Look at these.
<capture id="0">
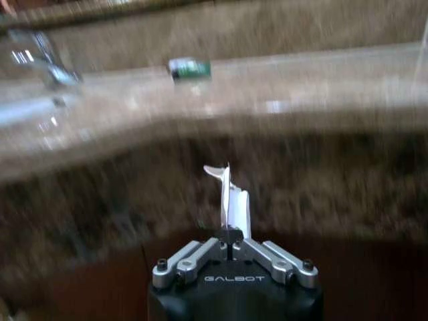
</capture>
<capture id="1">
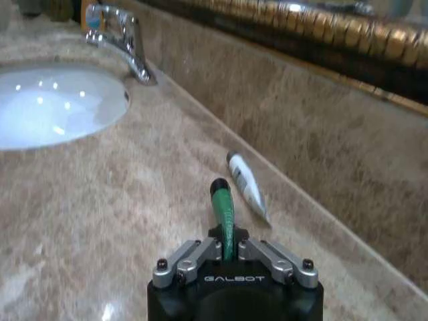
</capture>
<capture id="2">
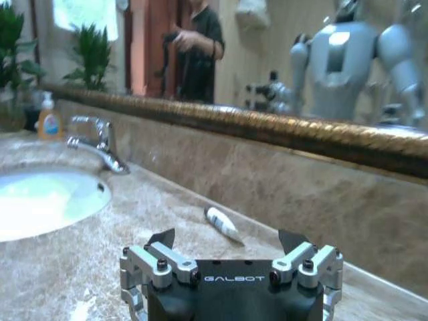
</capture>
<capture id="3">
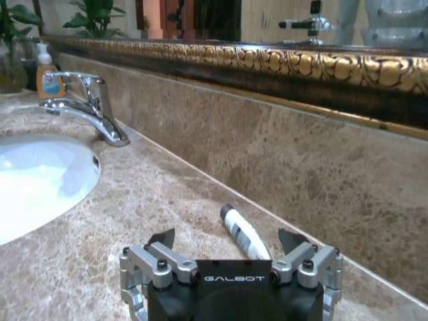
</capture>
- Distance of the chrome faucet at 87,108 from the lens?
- The chrome faucet at 87,108 sits about 52.4cm away.
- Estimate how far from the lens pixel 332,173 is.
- Roughly 26.2cm.
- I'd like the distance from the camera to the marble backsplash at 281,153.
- 30.5cm from the camera.
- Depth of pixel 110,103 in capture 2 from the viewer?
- Pixel 110,103 in capture 2 sits about 80.7cm away.
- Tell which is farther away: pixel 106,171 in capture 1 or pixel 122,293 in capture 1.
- The more distant is pixel 106,171 in capture 1.
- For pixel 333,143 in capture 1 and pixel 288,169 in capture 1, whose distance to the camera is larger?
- It would be pixel 288,169 in capture 1.
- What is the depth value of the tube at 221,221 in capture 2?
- Depth: 43.1cm.
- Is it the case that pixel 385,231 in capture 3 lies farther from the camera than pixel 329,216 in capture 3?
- No
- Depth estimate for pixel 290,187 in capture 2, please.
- Looks like 42.4cm.
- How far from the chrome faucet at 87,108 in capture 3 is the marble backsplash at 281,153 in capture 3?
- My estimate is 46.8cm.
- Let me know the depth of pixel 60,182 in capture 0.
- The depth is 35.3cm.
